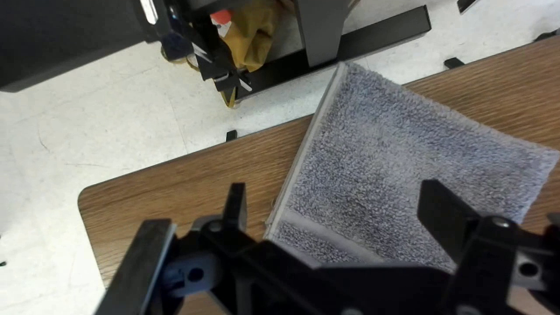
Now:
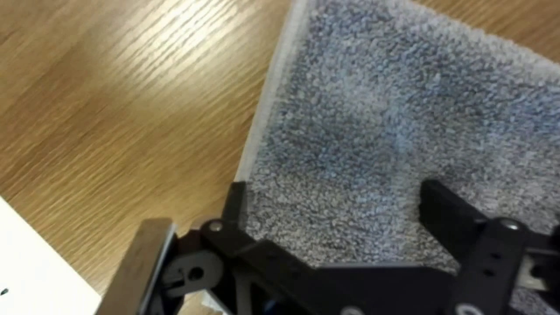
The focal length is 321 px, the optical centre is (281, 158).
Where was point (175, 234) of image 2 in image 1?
on the gripper
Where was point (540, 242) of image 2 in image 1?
on the gripper
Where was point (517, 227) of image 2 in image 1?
on the gripper
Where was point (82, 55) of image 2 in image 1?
hidden
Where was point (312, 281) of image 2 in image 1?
on the gripper
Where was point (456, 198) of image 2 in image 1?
on the gripper
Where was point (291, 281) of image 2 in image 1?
on the gripper
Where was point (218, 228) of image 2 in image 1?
on the gripper
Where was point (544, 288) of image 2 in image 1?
on the gripper
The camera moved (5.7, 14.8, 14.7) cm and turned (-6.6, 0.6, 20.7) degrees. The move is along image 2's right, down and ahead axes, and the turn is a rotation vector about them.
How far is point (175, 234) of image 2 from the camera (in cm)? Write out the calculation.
In image 1: it moves with the camera, so can't triangulate
Depth by eye ≈ 11.3 cm
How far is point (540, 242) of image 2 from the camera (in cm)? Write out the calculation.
In image 1: it moves with the camera, so can't triangulate
Depth by eye ≈ 11.2 cm
